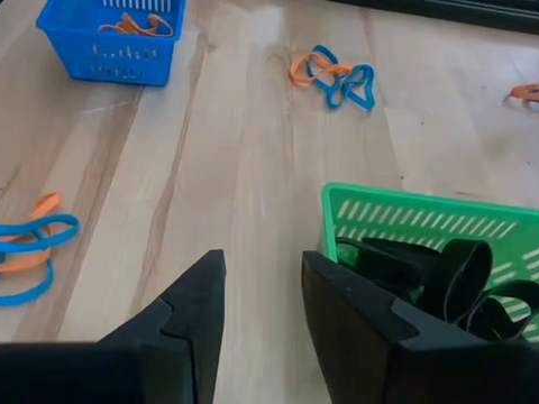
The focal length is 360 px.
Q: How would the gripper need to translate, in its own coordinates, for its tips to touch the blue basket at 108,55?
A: left: 11.3 cm / up: 6.6 cm / forward: 23.3 cm
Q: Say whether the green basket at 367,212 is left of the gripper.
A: nope
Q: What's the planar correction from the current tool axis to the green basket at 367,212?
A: right: 7.8 cm / down: 3.2 cm
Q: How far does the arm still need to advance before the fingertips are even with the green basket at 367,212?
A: ~12.1 cm
